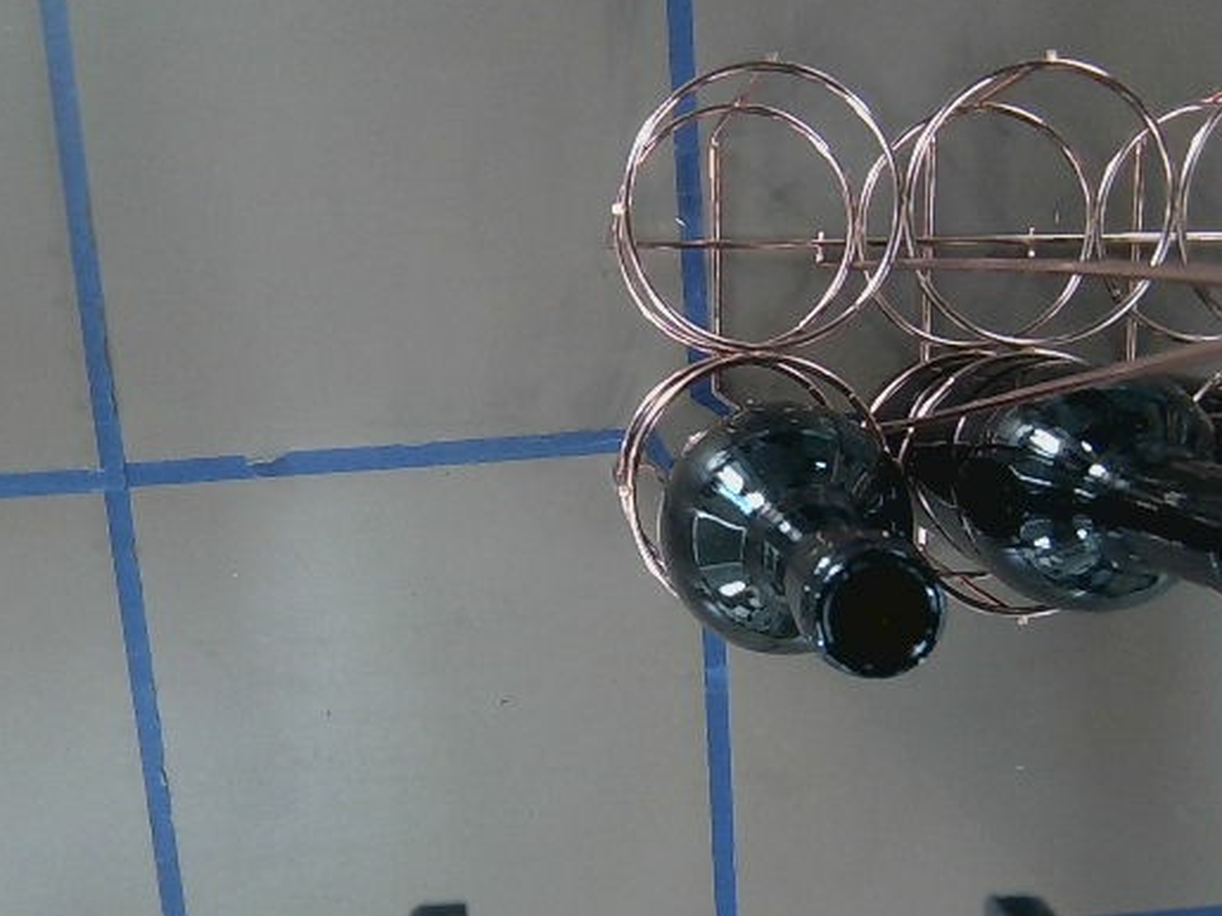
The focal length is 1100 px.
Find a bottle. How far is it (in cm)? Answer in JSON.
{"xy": [817, 556], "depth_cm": 22.7}
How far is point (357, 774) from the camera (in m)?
0.478
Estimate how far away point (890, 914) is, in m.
0.500
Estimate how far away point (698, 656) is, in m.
0.476
